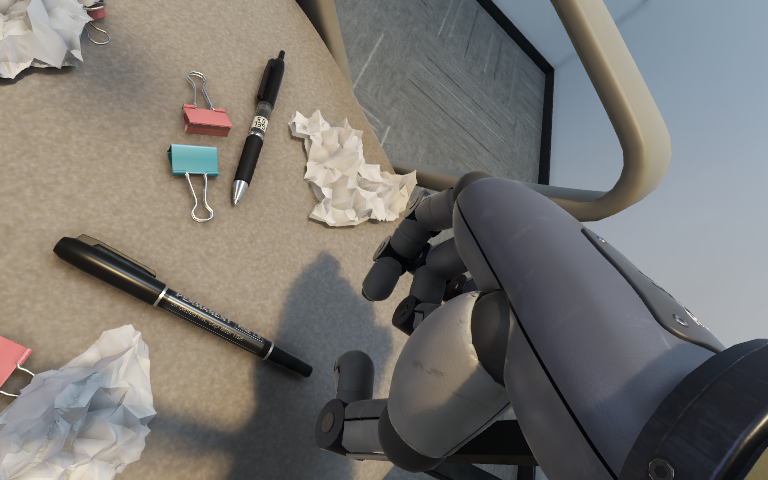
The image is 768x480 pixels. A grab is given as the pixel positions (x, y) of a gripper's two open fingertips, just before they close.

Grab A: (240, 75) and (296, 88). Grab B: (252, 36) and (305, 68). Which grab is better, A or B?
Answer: A

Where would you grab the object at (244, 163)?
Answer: [[236, 110], [279, 133]]

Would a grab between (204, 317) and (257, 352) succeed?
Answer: No

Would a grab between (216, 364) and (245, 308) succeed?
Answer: Yes

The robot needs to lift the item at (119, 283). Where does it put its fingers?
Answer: [[178, 346], [212, 291]]

